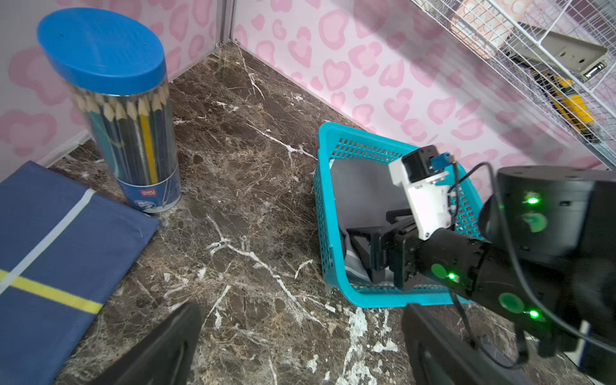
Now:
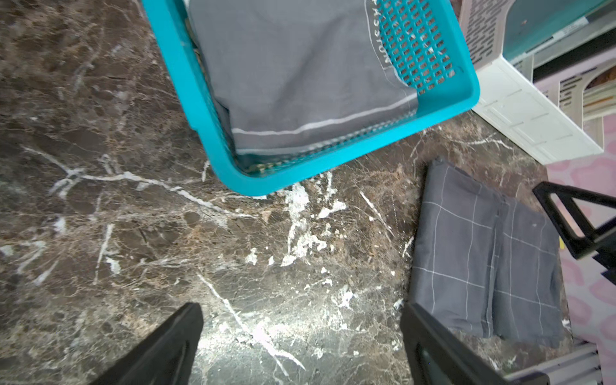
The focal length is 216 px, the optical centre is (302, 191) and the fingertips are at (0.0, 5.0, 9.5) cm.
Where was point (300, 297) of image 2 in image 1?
out of view
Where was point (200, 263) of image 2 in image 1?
[273, 349]
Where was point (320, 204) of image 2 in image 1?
[375, 337]
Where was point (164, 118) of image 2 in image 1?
[284, 225]
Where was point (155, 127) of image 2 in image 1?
[278, 229]
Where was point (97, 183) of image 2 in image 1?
[232, 253]
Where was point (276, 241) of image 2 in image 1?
[335, 357]
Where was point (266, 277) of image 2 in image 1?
out of view
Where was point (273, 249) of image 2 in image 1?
[331, 364]
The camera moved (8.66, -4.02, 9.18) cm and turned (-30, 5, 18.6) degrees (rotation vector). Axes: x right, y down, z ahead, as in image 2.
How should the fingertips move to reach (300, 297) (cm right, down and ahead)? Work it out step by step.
In image 1: out of view, so can't triangulate
Estimated depth ~ 27.1 cm
Right of the camera ~ -0.2 cm
Down from the camera ~ 12.5 cm
Offset = (right, down, depth) - fingertips = (-0.2, 12.5, 27.1) - (0.0, 5.0, 9.5) = (-0.2, 7.5, 17.6) cm
Would closing now pinch that exact spot? no
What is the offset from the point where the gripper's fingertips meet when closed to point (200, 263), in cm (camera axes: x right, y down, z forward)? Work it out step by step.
In image 1: (273, 349)
Lens distortion: small
With the camera's turn undone = (273, 349) rotated by (30, -5, -18.6) degrees = (287, 220)
Shift in x = 287 - 200 = 87 px
Pixels from centre = 287 - 302 = -15 px
Depth = (focal length * move right - pixels from centre * move ahead) / shift = (216 * 8.66 - (-15) * 9.18) / 87 = (1870.56 - (-137.7)) / 87 = 2008.26 / 87 = 23.1 cm
Right of the camera ~ -10.9 cm
Down from the camera ~ 7.2 cm
Offset = (right, down, depth) - fingertips = (-10.9, 7.2, 23.1) - (0.0, 5.0, 9.5) = (-10.9, 2.2, 13.6) cm
Would closing now pinch that exact spot? no
